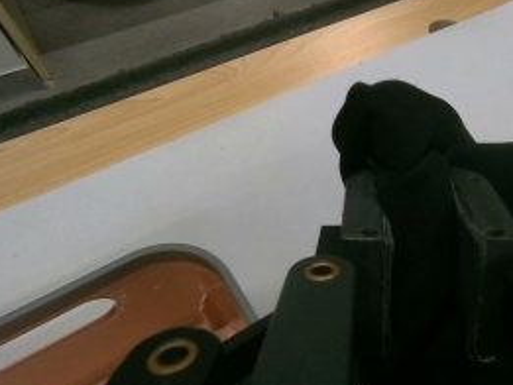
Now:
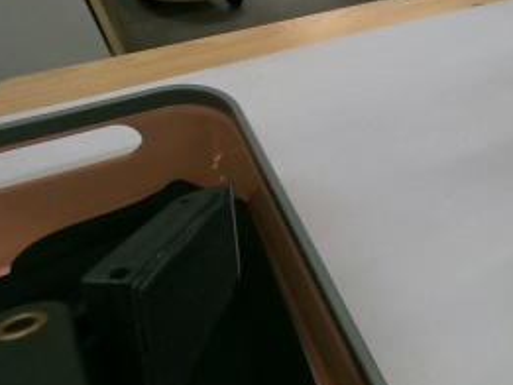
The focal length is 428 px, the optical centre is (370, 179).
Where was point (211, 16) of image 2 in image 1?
out of view
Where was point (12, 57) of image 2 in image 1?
out of view
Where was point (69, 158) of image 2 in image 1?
[19, 289]
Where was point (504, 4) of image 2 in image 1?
[465, 26]
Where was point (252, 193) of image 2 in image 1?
hidden
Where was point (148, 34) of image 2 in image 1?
[60, 24]
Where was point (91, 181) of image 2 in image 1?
[62, 356]
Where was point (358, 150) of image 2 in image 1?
hidden
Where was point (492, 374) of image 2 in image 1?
out of view
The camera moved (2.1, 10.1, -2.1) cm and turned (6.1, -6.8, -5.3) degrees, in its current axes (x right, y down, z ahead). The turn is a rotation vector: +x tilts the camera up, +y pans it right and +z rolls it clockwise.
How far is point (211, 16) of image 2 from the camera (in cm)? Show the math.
Match in image 1: out of view, so can't triangulate
Depth ≈ 168.7 cm
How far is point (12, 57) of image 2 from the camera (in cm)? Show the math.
Match in image 1: out of view, so can't triangulate
Depth ≈ 117.8 cm
